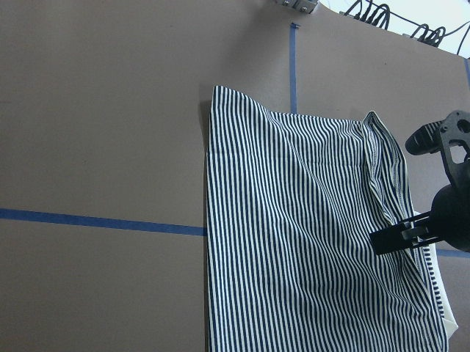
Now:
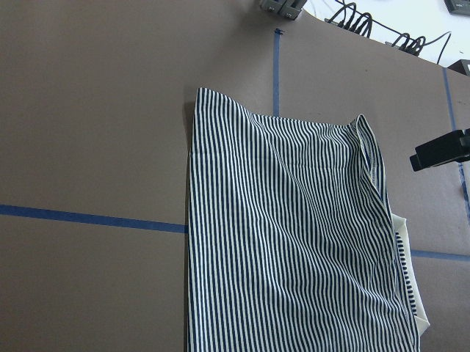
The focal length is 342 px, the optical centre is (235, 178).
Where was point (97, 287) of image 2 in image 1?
[116, 292]
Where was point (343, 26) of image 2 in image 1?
[359, 18]
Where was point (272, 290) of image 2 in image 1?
[294, 293]
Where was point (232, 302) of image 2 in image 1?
[253, 306]
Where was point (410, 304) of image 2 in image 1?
[438, 306]
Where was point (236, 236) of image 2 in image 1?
[256, 239]
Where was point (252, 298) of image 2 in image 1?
[273, 301]
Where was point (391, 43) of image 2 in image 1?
[409, 35]
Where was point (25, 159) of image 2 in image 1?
[41, 163]
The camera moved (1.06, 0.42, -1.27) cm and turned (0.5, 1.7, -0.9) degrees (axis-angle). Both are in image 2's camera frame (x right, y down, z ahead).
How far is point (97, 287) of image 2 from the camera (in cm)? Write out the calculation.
In image 1: (116, 292)
Lens distortion: small
Corrected for the turn = (116, 292) rotated by (-0.5, -1.7, 0.9) degrees = (102, 295)
Shift in y = 295 - 287 = 8 px, too small to triangulate
Depth by eye ≈ 35.8 cm
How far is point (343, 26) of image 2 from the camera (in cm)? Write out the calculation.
In image 1: (359, 18)
Lens distortion: small
Corrected for the turn = (359, 18) rotated by (-0.5, -1.7, 0.9) degrees = (350, 25)
Shift in x = 350 - 343 = 7 px, too small to triangulate
Depth by eye ≈ 71.7 cm
